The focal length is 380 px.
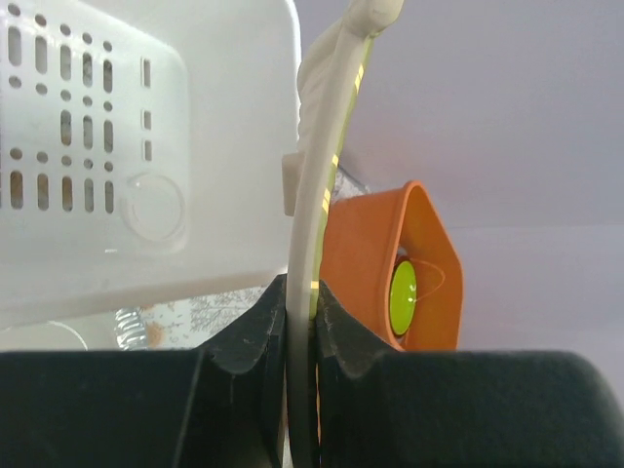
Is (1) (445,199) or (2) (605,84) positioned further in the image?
(1) (445,199)

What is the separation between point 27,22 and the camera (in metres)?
0.307

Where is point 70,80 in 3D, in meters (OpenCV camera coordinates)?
(-0.206, -0.138, 0.332)

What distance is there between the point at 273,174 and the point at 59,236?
19.5 cm

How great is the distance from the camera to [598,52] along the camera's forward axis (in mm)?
404

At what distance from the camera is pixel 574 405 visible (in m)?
0.031

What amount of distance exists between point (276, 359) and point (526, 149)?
65.4cm

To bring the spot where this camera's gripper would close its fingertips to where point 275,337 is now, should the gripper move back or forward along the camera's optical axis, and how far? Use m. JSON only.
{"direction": "back", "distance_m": 0.063}

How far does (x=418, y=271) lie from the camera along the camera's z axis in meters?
0.864

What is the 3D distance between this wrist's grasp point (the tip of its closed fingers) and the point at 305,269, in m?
0.046

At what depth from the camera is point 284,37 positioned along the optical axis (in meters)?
0.358

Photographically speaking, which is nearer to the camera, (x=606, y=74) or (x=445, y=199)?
(x=606, y=74)

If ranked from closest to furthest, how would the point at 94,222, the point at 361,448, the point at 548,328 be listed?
the point at 361,448 → the point at 94,222 → the point at 548,328

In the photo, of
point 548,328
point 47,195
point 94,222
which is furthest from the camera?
point 548,328

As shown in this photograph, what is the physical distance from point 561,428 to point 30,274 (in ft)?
1.183

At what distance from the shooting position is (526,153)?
61.3 centimetres

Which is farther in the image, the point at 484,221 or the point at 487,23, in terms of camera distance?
the point at 484,221

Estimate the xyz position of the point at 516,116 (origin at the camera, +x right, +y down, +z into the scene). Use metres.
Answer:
(0.297, -0.170, 0.531)

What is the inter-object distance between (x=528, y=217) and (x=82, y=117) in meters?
0.873

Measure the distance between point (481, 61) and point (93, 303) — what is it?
47.2 centimetres

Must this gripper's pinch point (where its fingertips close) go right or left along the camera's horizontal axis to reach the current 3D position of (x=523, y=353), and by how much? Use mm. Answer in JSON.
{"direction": "right", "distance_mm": 21}

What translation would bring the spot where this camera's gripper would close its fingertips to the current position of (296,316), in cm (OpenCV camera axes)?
(-0.1, 0.4, -4.4)

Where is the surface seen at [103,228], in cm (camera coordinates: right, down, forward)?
(-18.7, -0.8, 35.4)

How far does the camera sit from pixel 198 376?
0.119 feet

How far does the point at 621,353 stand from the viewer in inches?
29.13

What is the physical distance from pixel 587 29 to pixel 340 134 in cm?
43.6

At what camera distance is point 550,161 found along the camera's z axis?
2.041 ft
